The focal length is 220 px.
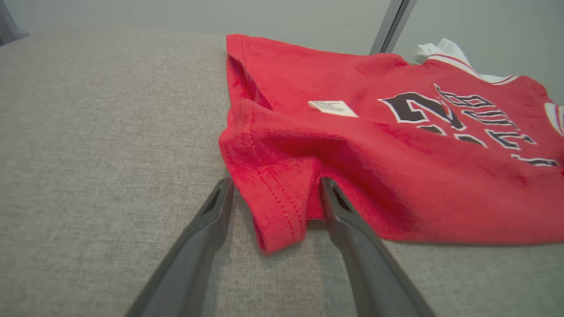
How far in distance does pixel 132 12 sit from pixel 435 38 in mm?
809

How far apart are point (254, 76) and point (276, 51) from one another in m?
0.078

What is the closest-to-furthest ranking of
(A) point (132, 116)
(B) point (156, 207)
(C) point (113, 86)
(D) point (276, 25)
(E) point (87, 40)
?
(B) point (156, 207)
(A) point (132, 116)
(C) point (113, 86)
(E) point (87, 40)
(D) point (276, 25)

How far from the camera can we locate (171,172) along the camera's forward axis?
0.120 meters

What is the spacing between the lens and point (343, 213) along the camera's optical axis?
0.080 meters

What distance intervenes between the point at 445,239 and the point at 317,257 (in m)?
0.073

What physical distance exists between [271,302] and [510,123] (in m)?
0.281

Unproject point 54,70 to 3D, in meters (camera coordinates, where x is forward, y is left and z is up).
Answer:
(0.179, 0.206, 0.088)

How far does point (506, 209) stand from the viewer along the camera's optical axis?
12.0cm

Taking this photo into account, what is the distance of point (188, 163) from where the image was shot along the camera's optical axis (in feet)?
0.412

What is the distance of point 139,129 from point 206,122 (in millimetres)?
42

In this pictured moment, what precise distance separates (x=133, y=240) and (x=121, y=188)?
3.1 centimetres

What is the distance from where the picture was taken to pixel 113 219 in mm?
99

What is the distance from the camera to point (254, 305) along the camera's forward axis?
0.088 metres

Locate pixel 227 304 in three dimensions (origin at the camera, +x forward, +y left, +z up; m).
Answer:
(0.086, 0.023, -0.056)

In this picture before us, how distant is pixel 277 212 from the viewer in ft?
0.300

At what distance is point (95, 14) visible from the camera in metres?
0.509

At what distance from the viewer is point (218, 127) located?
0.492ft

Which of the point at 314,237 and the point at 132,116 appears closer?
the point at 314,237

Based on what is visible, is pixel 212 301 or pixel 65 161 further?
pixel 65 161

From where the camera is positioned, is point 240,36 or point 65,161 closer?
point 65,161

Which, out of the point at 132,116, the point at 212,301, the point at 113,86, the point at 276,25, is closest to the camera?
the point at 212,301

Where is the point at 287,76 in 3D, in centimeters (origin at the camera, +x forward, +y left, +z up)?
(19.8, -0.3, 8.4)
